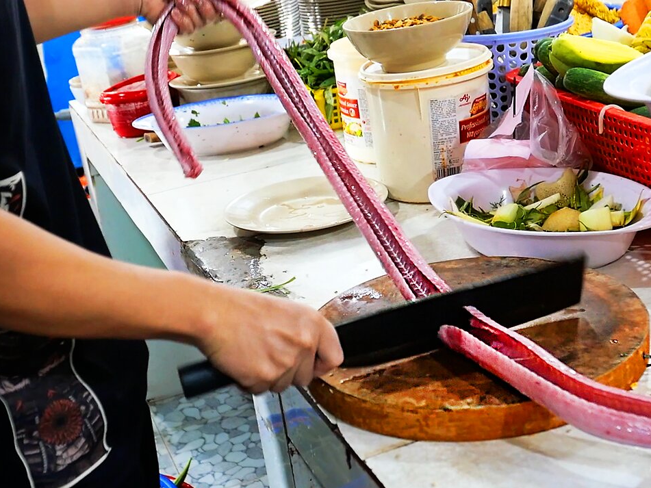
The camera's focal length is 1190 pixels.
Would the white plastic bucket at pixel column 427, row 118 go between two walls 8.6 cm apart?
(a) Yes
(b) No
(b)
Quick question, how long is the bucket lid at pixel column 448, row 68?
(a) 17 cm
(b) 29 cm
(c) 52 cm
(a)
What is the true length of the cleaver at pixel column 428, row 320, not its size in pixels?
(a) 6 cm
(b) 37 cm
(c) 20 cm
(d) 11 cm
(b)
